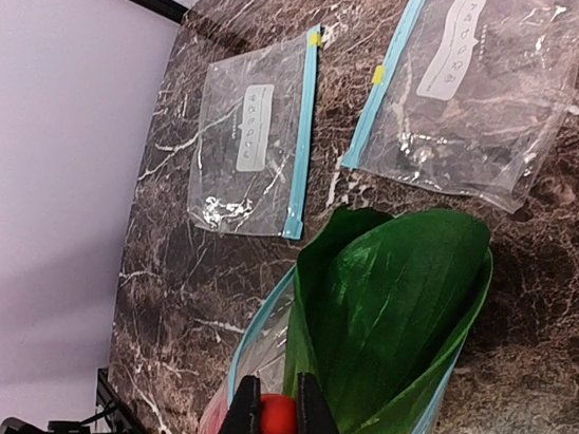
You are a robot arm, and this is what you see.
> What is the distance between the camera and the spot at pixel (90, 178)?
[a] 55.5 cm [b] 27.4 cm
[a] 55.5 cm
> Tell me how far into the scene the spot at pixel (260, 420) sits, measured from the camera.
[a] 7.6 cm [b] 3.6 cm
[a] 7.6 cm
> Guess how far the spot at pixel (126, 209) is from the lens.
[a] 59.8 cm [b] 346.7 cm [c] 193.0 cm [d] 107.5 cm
[a] 59.8 cm
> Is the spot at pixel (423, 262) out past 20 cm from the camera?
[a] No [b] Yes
[a] No
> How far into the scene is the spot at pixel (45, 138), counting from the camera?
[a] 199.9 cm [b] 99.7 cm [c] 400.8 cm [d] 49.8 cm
[d] 49.8 cm
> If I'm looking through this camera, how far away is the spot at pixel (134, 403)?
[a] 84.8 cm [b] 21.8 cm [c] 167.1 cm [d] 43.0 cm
[d] 43.0 cm
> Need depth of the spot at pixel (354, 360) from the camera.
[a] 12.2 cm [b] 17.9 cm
[a] 12.2 cm
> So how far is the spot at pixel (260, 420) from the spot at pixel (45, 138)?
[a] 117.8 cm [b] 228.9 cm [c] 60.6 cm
[c] 60.6 cm
